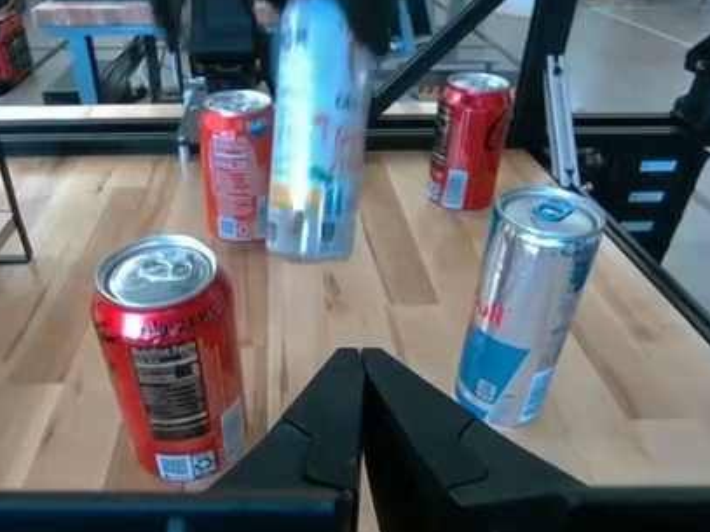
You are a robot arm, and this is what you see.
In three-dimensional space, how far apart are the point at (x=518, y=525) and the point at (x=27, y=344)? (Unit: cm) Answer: About 41.7 centimetres
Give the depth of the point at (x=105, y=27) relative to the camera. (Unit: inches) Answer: About 61.4 inches
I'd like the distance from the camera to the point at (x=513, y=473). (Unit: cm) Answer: About 6.1 centimetres
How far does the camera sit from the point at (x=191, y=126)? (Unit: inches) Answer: About 26.5 inches
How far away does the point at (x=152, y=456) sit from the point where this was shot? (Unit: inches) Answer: About 11.0 inches
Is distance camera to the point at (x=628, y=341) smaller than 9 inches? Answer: Nope
